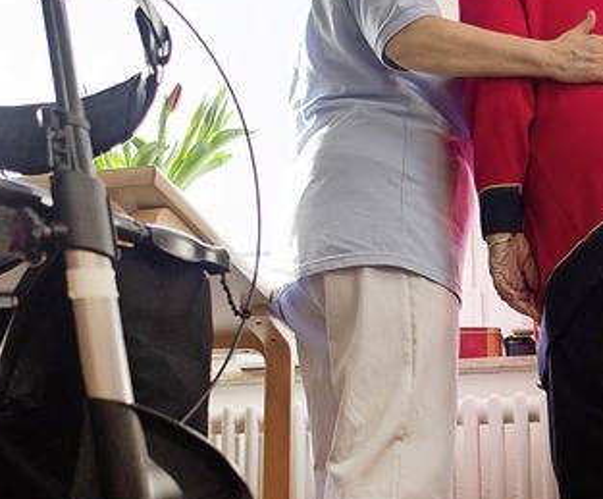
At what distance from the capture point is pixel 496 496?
2.24 metres

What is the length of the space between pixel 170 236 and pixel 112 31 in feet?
6.79

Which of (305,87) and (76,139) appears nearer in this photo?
(76,139)

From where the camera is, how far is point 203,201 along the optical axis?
2.97 meters

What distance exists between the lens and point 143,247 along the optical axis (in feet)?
4.04

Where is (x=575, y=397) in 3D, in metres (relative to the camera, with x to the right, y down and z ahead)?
(0.35, 0.19, 1.60)

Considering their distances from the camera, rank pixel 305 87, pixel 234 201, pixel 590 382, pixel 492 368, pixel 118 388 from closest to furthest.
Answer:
pixel 118 388 < pixel 590 382 < pixel 305 87 < pixel 492 368 < pixel 234 201

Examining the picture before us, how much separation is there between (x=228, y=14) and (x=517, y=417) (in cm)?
135

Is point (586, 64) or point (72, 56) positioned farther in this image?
point (586, 64)

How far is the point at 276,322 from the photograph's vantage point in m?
2.09

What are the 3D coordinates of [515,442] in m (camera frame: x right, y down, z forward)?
(0.39, 0.35, 2.28)

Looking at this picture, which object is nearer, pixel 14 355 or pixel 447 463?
pixel 14 355

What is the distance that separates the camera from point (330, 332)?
1.68 m

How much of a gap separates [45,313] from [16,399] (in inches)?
3.7

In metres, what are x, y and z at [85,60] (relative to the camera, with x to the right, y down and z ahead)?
(-0.55, -0.48, 3.16)

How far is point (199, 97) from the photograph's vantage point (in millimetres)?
2989

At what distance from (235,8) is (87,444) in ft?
7.30

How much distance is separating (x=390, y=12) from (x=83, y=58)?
5.28 feet

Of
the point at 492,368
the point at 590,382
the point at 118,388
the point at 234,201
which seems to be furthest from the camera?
the point at 234,201

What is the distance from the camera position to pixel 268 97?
300cm

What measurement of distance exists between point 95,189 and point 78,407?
0.26m

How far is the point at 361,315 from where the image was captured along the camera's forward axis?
1629 mm

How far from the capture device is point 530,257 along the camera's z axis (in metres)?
1.70
